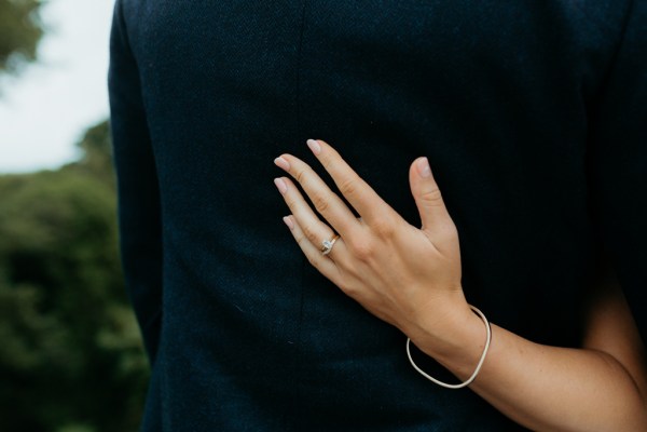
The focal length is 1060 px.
For the log: distance between the spot at pixel (352, 18) and the bracelet at (478, 365)? Report lengths in metres. Answer: about 0.260 m
If you measured straight from the spot at pixel (426, 116) to the spot at pixel (300, 337) with a ruler, what would you get? Report lengths in metres. Answer: about 0.192 m
Say the depth of the spot at pixel (300, 337). Report lengths in metres. Answer: about 0.779 m
Give me the depth of the spot at pixel (426, 116). Report lengths in metres. Answer: about 0.706 m
what is distance of the bracelet to the camera
Report lengths in metres. Answer: about 0.755 m
Quick sanity check: the spot at pixel (352, 18) more than 0.5 m out from the camera? (Y/N) Answer: Y
